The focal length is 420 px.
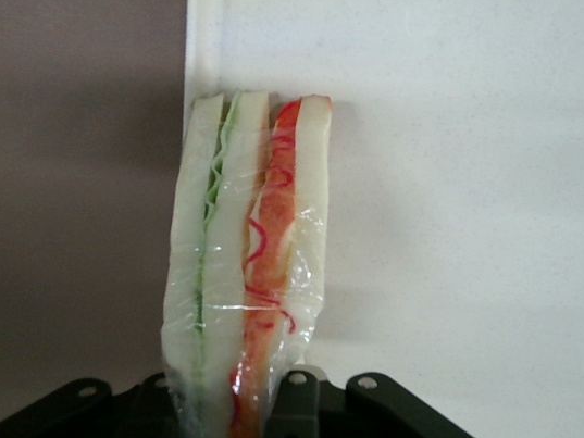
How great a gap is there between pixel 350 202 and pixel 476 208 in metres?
0.05

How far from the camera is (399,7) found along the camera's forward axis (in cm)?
15.6

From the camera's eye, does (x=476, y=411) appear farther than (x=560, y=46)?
Yes

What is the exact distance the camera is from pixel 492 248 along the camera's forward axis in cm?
18.4

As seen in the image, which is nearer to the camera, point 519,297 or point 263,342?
point 263,342

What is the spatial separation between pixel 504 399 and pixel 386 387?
5.16 inches

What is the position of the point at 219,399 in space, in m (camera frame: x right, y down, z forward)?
(-0.019, 0.047, 0.110)

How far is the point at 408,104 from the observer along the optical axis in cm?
16.7

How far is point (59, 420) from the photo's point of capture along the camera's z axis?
4.08 inches

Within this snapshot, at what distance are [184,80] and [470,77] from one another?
114mm

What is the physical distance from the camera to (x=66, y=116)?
17.8 cm

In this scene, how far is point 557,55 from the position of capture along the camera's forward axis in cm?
15.8

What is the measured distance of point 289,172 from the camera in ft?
0.45

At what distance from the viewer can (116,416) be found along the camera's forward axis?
10.6cm

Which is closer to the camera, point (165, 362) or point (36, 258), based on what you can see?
point (165, 362)

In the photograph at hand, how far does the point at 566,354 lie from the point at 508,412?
4.1cm

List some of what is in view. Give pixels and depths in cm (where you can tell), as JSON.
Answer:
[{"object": "clear-wrapped sandwich", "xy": [247, 270]}, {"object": "cream tray", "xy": [467, 161], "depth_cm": 17.3}]

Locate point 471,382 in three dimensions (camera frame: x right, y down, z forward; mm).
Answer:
(88, 80, 207)
